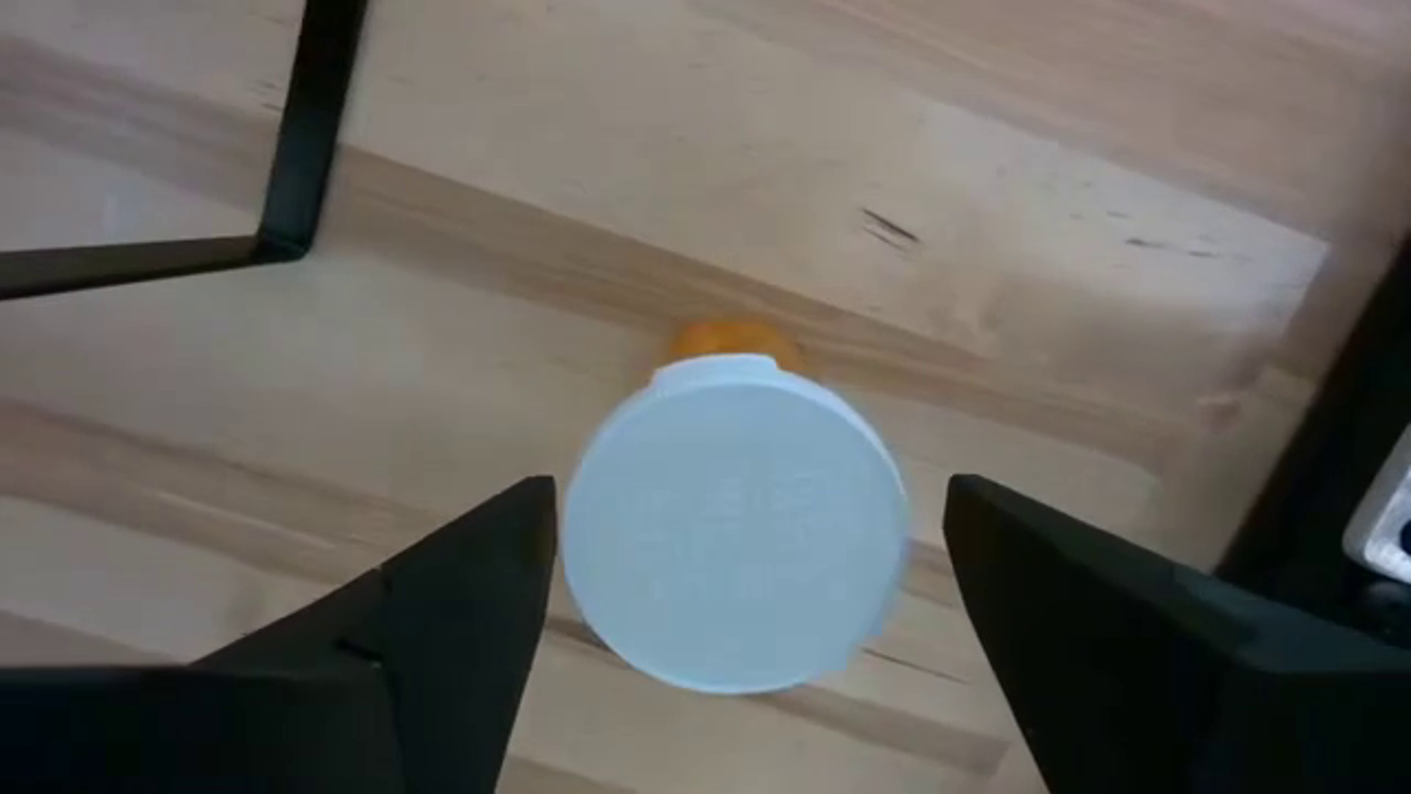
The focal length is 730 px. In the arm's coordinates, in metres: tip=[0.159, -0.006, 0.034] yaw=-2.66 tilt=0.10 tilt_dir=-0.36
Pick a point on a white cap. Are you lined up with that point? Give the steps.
White cap: pixel (735, 526)
Where the gripper would land: (771, 516)
Gap right in the picture ≈ -0.005 m
Gap up in the picture ≈ 0.007 m
Picture right, in the arm's axes = (cos(yaw), sin(yaw)) = (cos(-2.66), sin(-2.66)) = (-0.886, -0.463)
Picture up, in the arm's axes = (-sin(yaw), cos(yaw)) = (0.463, -0.886)
Move = gap right × picture right + gap up × picture up = -0.005 × (-0.886, -0.463) + 0.007 × (0.463, -0.886) = (0.008, -0.004) m
New position = tip + move = (0.159, -0.006) + (0.008, -0.004) = (0.167, -0.010) m
Length of the move = √(0.008² + (-0.004)²) = 0.009 m
Lined up (within 0.02 m)? 0.009 < 0.02, so yes
